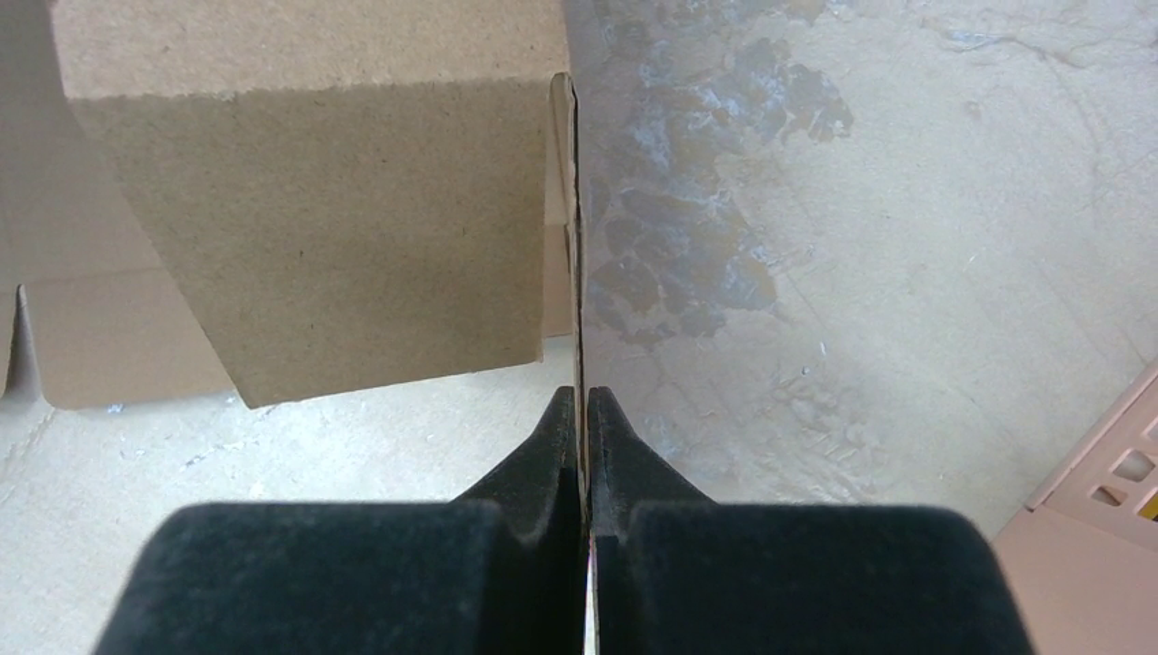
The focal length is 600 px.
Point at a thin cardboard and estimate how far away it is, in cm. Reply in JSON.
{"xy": [320, 135], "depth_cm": 8.0}
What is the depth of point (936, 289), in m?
0.267
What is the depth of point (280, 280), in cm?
9.8
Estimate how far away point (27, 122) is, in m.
0.248
